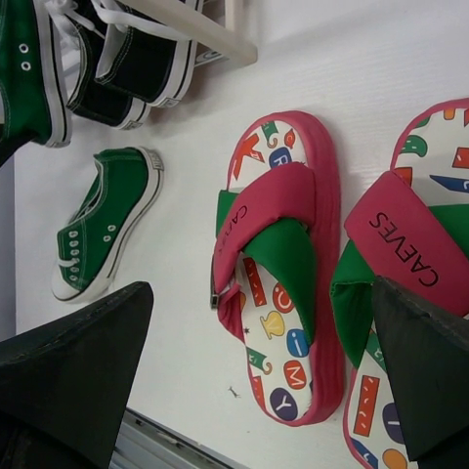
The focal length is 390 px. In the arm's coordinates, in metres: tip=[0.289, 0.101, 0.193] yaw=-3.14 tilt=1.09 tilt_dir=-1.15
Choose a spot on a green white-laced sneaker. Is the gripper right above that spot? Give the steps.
Green white-laced sneaker: at (126, 188)
Spot straight below the gripper: (352, 280)
Error right in the image ≈ -0.289 m
Error up in the image ≈ 0.094 m
Image right, in the arm's axes = (cos(yaw), sin(yaw)) = (cos(-3.14), sin(-3.14)) = (-1.000, -0.002)
Image up, in the arm's axes = (-sin(yaw), cos(yaw)) = (0.002, -1.000)
Move = error right × image right + error up × image up = -0.289 × (-1.000, -0.002) + 0.094 × (0.002, -1.000) = (0.289, -0.093) m
New position = tip + move = (0.289, 0.101) + (0.289, -0.093) = (0.578, 0.008) m
Distance to move = √(0.289² + (-0.093)²) = 0.304 m
Lined up (within 0.02 m)? 0.304 ≥ 0.02, so no
